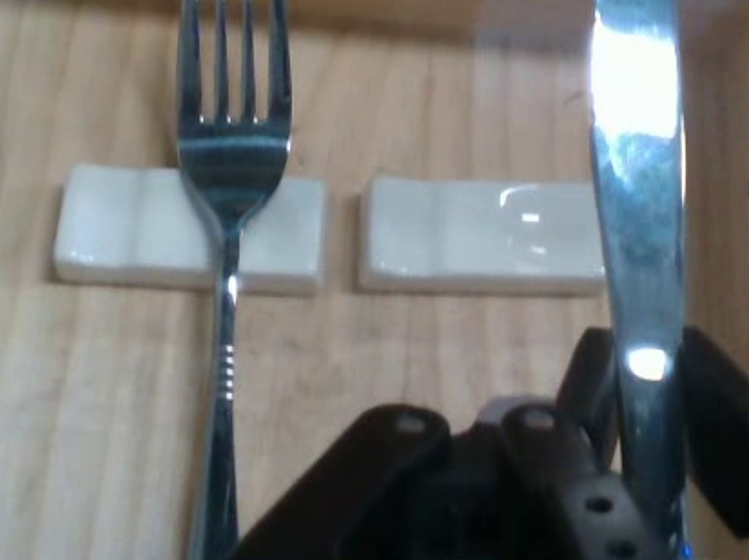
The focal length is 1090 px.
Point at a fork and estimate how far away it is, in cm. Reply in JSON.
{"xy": [231, 154], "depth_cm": 31.6}
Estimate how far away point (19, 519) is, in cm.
29.7
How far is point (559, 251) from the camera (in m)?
0.328
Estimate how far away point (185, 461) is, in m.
0.307
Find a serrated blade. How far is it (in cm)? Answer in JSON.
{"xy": [637, 131], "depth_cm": 18.2}
